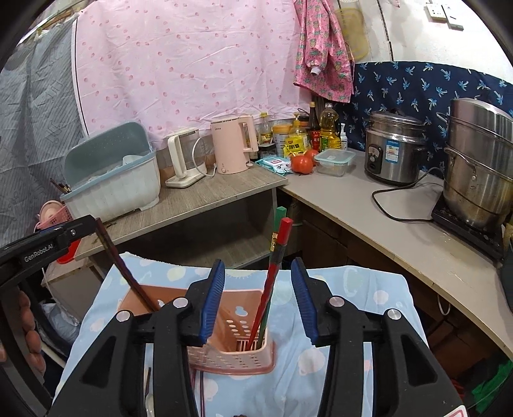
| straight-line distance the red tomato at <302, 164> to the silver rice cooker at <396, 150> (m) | 0.379 |
